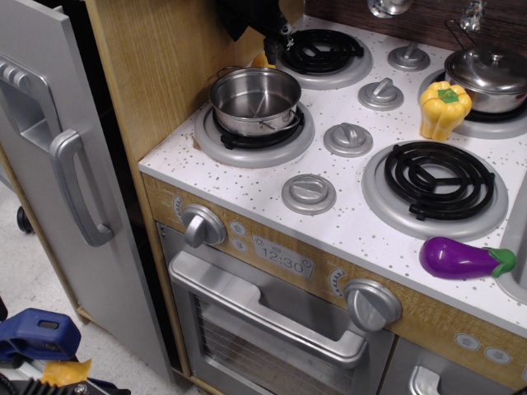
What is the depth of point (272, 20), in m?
0.519
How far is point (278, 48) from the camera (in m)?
0.540
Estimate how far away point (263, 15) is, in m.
0.522
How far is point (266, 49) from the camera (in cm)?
54.4
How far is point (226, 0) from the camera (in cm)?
53.2
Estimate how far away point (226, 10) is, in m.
0.546
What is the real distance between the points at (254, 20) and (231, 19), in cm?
5.2
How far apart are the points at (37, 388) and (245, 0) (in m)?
0.384
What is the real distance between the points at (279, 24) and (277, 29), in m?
0.006
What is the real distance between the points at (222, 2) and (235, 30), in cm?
4.1
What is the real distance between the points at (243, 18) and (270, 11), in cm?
2.9
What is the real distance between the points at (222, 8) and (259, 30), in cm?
4.9
